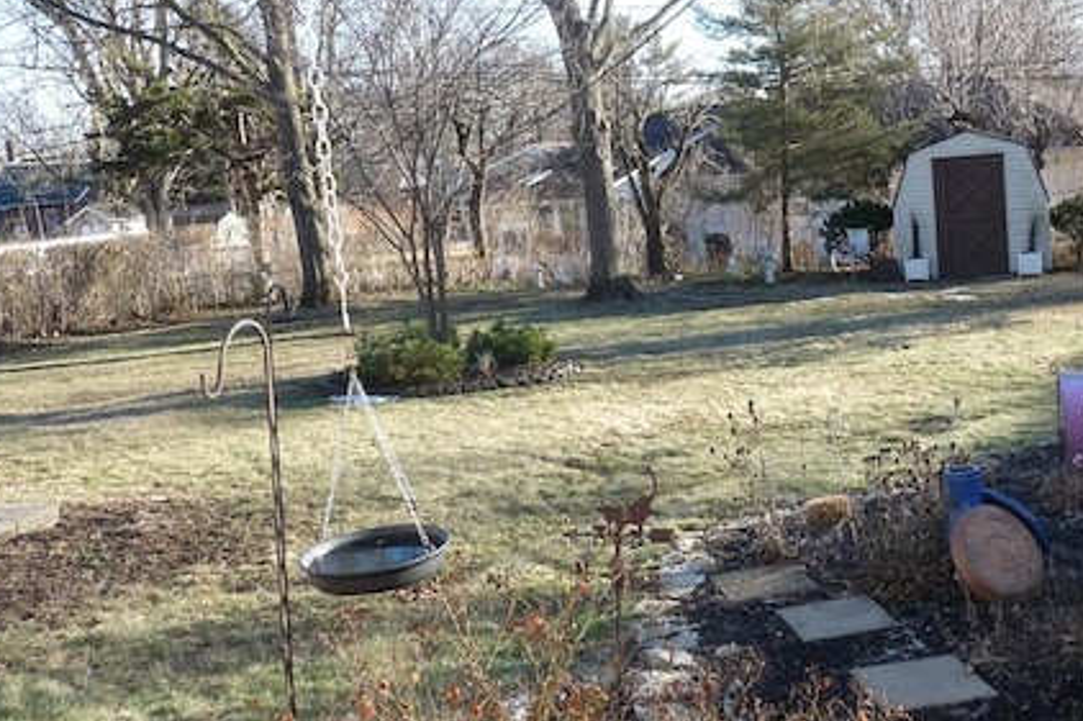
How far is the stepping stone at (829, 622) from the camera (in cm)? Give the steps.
Endpoints: (777, 611), (896, 626)
True span ≈ 38.9 cm
Span in pixels = √((896 − 777)² + (626 − 611)²) = 120 px
Focal length ≈ 1210 px
Distance = focal length × true span ÷ span in pixels = 1210 × 38.9 ÷ 120 = 392.2 cm
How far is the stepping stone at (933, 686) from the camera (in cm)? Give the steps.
Endpoints: (852, 672), (997, 693)
True span ≈ 40.5 cm
Span in pixels = √((997 − 852)² + (693 − 672)²) = 147 px
Distance = focal length × true span ÷ span in pixels = 1210 × 40.5 ÷ 147 = 333.4 cm
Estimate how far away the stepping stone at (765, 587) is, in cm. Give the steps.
Endpoints: (715, 592), (813, 579)
True span ≈ 35.8 cm
Span in pixels = √((813 − 715)² + (592 − 579)²) = 99 px
Distance = focal length × true span ÷ span in pixels = 1210 × 35.8 ÷ 99 = 437.6 cm
